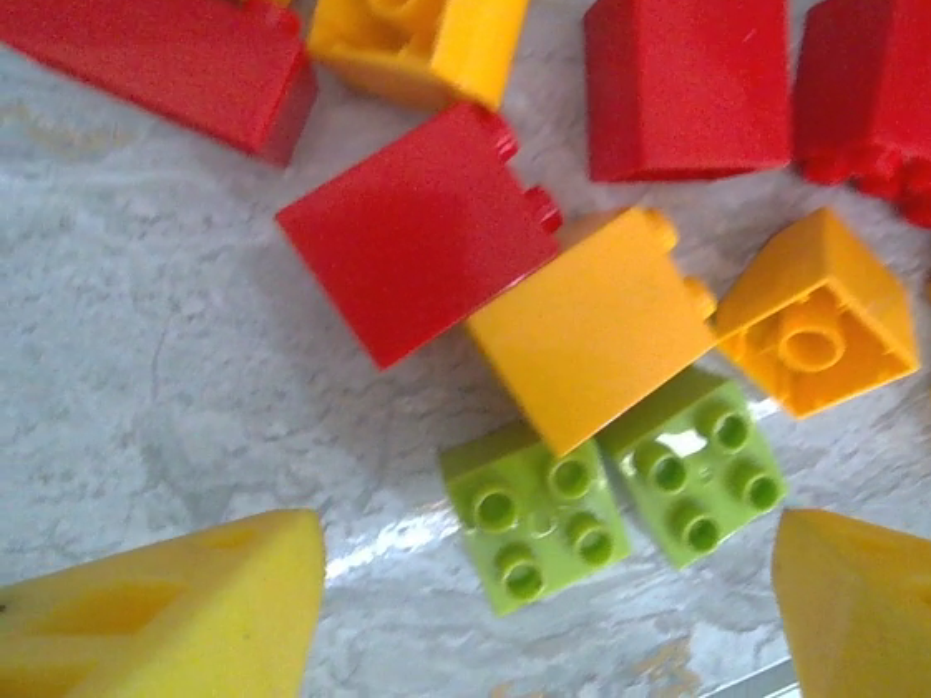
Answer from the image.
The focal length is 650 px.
Does the orange-yellow plastic lego brick at pixel (814, 320) fit in 0.9 inches of space side to side?
[A] No
[B] Yes
-> A
